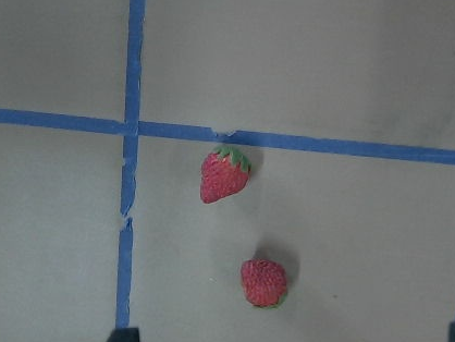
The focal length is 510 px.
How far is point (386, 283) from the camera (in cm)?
35.7
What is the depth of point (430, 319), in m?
0.362
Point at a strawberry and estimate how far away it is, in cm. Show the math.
Position in the image: (225, 169)
Edge pixels: (225, 146), (225, 196)
Apparent span = 196 - 146 = 50 px
Actual span ≈ 3.2 cm
Depth = focal length · actual span / apparent span = 510 · 3.2 / 50 = 32.6 cm
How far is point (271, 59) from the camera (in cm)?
32.7
